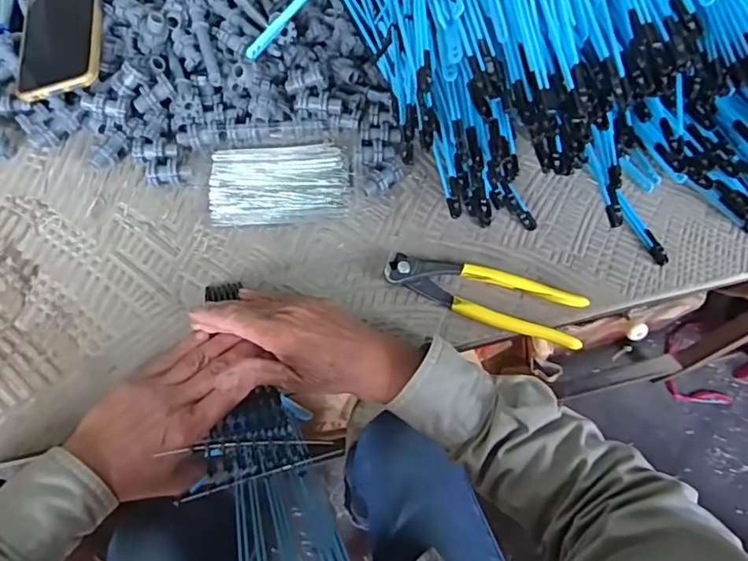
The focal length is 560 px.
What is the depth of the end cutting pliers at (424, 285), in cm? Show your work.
Opposite edges: (388, 282), (579, 340)
True size across the view ≈ 16.7 cm
Size in the image = √((579 - 388)² + (340 - 282)²) = 200 px
Distance = focal length · true size / size in the image = 560 · 16.7 / 200 = 46.8 cm
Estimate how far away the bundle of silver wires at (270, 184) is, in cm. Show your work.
Opposite edges: (208, 190), (349, 181)
True size across the view ≈ 12.8 cm
Size in the image = √((349 - 208)² + (190 - 181)²) = 141 px
Distance = focal length · true size / size in the image = 560 · 12.8 / 141 = 50.8 cm
